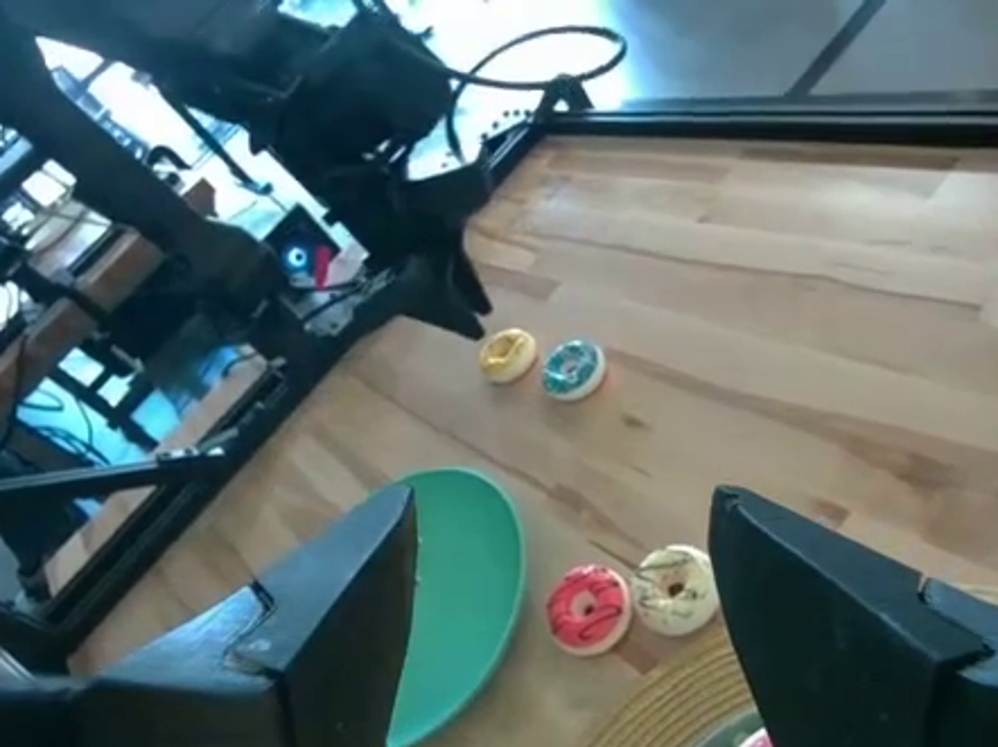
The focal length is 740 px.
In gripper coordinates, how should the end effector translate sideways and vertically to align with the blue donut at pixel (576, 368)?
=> Move the gripper 3.7cm right and 10.9cm down.
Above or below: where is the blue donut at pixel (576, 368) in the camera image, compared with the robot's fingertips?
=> In the camera image, the blue donut at pixel (576, 368) is above the robot's fingertips.
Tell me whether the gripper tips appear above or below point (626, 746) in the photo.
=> The gripper tips appear above point (626, 746) in the photo.
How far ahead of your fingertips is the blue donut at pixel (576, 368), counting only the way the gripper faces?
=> 41.3cm along the approach axis.
